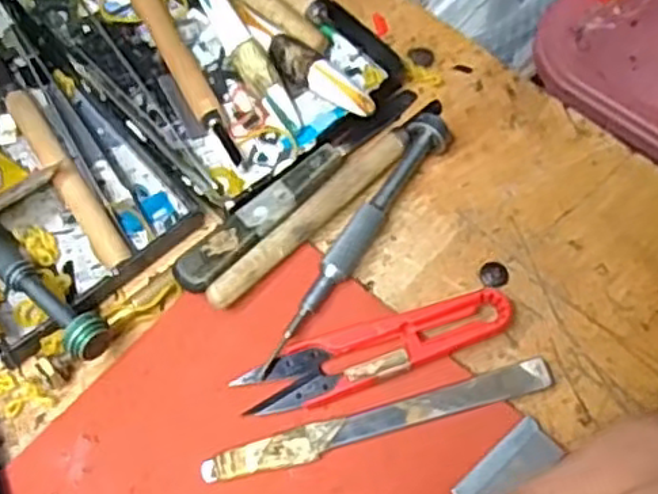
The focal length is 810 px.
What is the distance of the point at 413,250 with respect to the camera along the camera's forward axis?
0.331 metres

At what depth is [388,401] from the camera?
0.299 m

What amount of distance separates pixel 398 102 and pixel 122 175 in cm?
12.4

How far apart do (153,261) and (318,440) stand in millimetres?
103

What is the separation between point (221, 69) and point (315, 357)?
143 mm

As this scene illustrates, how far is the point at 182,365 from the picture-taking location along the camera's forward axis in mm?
303

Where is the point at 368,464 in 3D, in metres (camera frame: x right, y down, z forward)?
(0.014, 0.077, 0.288)

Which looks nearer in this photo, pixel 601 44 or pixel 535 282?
pixel 535 282

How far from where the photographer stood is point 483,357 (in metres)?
0.311

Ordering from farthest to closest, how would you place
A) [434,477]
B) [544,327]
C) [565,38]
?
1. [565,38]
2. [544,327]
3. [434,477]

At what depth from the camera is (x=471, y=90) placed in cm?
36.1

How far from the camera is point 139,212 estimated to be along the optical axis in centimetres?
33.4

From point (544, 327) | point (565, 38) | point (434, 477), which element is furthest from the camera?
point (565, 38)

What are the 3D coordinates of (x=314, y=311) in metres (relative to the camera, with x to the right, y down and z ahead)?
(-0.006, 0.025, 0.310)

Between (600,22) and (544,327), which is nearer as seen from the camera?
(544,327)

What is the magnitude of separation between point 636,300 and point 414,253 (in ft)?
0.282

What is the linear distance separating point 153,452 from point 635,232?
205mm

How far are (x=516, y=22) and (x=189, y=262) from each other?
0.889 feet

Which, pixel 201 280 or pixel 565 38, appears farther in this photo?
pixel 565 38

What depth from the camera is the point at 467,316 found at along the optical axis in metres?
0.306

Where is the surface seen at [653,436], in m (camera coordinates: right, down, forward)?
(0.073, 0.043, 0.187)

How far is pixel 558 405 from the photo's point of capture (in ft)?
0.989

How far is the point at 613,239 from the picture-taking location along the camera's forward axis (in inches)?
12.97
